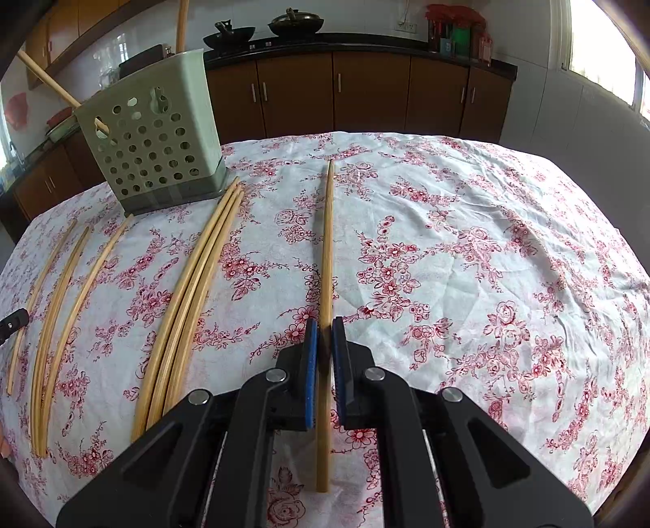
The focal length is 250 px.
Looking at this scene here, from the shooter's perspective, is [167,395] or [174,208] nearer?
[167,395]

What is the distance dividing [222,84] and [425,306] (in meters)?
1.359

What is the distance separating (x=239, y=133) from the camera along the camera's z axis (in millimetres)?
1181

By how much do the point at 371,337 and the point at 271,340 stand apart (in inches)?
2.07

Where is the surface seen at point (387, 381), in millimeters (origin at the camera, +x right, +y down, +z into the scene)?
(19, 37, 70)

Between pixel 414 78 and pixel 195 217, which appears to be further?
pixel 414 78

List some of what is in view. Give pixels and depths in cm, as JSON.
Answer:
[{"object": "cloth", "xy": [487, 284], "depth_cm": 14.3}]

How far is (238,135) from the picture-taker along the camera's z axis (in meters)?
1.187

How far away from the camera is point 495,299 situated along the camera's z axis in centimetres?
13.5

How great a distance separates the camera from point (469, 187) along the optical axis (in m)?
0.223

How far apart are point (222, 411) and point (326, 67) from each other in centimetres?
135.0

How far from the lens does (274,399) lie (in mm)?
68

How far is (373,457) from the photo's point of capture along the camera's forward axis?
86 mm

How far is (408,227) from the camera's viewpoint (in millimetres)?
183

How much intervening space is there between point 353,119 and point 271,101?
0.450 m

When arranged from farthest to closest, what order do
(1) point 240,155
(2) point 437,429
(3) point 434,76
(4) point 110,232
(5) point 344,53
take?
(3) point 434,76
(5) point 344,53
(1) point 240,155
(4) point 110,232
(2) point 437,429

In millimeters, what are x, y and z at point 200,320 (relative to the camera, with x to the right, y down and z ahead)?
(-74, 34, 135)

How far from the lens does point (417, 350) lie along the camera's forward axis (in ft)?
0.392
